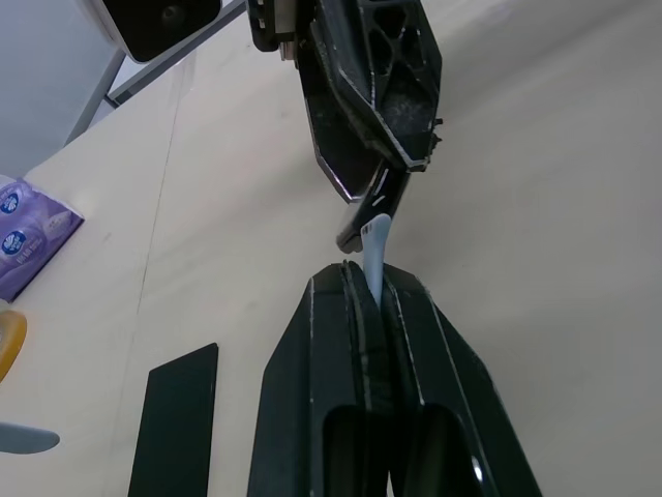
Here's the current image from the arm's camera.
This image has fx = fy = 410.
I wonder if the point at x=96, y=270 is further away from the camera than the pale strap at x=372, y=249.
Yes
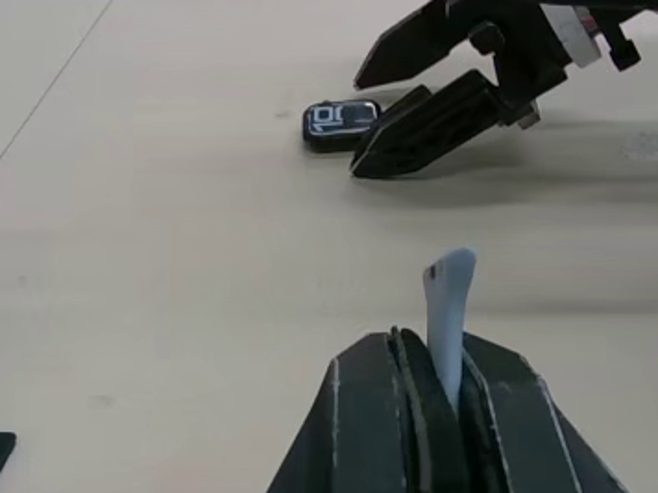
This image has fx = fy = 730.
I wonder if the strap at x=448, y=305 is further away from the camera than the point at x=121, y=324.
No
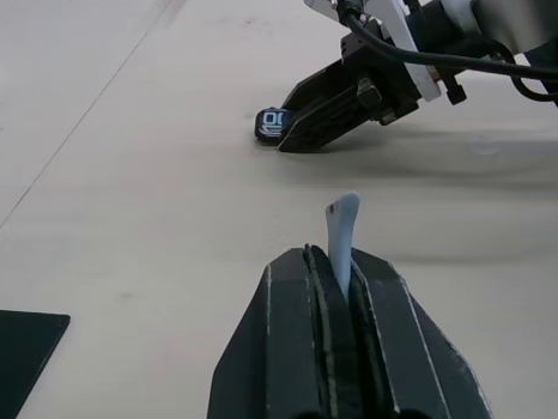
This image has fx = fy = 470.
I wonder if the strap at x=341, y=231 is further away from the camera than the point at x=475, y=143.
No
